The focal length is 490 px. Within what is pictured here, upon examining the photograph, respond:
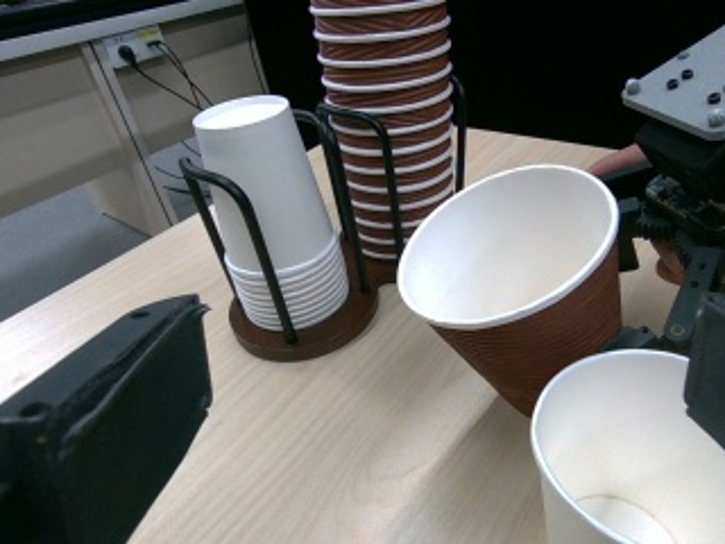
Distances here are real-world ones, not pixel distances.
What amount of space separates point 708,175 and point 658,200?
0.04 m

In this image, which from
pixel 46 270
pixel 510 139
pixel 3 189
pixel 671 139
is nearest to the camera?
pixel 671 139

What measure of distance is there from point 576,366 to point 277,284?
17.8 centimetres

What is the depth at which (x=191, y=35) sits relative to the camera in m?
1.56

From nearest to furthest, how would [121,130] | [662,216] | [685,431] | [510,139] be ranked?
[685,431]
[662,216]
[510,139]
[121,130]

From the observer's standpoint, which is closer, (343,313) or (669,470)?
(669,470)

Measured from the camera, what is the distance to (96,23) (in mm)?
1362

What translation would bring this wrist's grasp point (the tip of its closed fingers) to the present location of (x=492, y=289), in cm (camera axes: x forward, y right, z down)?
(12.6, 4.4, 0.1)

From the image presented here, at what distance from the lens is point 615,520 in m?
0.21

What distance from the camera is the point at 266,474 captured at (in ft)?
0.85

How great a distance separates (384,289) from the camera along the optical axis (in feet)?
1.21

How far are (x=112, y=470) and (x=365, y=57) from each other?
10.85 inches

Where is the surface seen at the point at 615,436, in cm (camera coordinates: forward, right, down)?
(19.0, 10.2, 6.7)

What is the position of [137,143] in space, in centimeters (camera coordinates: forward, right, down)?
(155.5, -67.8, -38.9)

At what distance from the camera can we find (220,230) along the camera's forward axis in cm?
30.9

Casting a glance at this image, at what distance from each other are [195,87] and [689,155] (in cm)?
166.9

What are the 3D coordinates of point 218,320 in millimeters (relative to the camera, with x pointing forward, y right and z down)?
(371, -104, 36)

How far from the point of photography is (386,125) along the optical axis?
31.2 centimetres

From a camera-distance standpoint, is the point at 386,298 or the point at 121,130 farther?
the point at 121,130

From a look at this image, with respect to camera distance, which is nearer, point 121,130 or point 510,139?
point 510,139

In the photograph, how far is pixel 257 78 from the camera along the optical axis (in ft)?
5.82

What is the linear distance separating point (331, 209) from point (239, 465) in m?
0.27

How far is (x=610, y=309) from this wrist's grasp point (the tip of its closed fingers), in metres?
0.11

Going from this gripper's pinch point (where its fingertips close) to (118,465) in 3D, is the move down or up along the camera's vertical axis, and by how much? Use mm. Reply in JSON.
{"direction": "down", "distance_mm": 17}

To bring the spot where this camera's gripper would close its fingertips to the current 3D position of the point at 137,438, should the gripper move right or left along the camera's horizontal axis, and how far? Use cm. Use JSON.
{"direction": "left", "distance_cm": 5.0}

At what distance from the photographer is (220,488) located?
25.7 centimetres

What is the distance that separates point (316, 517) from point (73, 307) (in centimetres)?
29.1
